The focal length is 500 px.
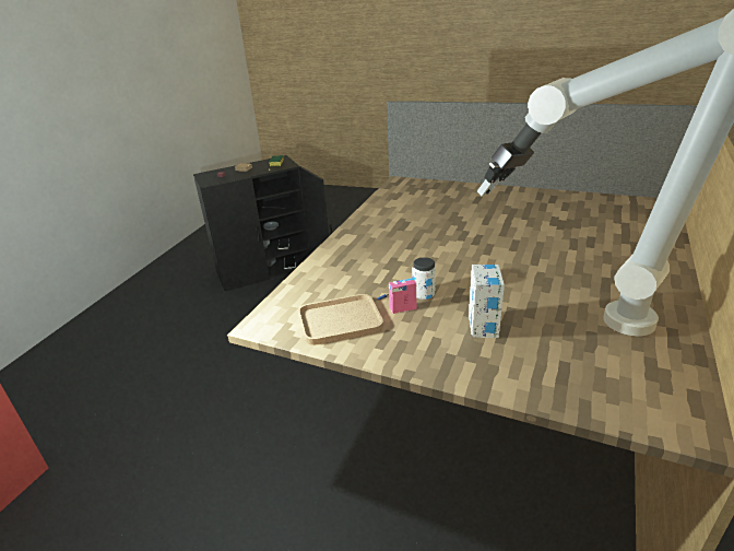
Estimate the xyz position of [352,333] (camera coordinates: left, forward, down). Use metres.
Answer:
(0.042, 1.330, 0.156)

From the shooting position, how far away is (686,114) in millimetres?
1829

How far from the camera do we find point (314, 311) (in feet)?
4.749

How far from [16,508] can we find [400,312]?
1.693 metres

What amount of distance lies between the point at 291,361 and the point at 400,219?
3.254 feet

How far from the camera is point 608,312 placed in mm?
1326

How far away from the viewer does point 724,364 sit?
44.92 inches

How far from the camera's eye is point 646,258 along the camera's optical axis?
3.961 ft

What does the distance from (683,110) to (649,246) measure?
0.937 metres

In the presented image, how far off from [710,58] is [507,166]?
18.41 inches

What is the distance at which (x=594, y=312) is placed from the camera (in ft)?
4.551

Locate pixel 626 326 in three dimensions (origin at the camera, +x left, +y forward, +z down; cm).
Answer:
(-64.1, 128.4, 12.6)

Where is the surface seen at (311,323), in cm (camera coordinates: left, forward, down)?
(15.8, 139.7, 13.4)

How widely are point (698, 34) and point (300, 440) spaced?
181.6 cm

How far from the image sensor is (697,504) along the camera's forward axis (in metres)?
1.151

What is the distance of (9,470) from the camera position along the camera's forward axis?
1.821m

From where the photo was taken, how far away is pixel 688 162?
1069mm
